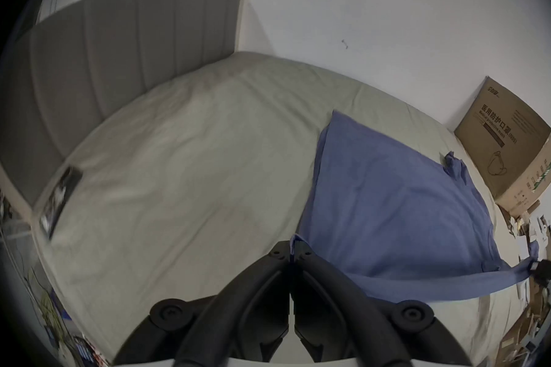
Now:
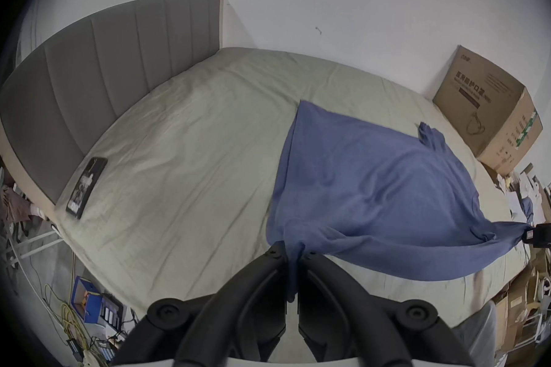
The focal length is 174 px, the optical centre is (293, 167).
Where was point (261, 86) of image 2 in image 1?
[276, 102]
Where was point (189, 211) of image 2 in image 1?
[163, 280]
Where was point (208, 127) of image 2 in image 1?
[201, 153]
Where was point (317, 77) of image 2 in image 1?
[341, 97]
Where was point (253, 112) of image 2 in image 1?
[262, 138]
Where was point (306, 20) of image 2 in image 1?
[331, 31]
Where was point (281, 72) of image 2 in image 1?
[300, 86]
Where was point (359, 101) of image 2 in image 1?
[388, 132]
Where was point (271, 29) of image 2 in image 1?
[292, 36]
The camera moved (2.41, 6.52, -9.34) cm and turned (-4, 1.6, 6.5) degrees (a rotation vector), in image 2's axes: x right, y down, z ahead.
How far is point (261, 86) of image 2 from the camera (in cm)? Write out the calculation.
Match in image 1: (276, 102)
Lens distortion: too large to triangulate
Depth ≈ 50.8 cm
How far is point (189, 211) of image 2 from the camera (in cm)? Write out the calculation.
Match in image 1: (163, 280)
Lens distortion: too large to triangulate
Depth ≈ 22.9 cm
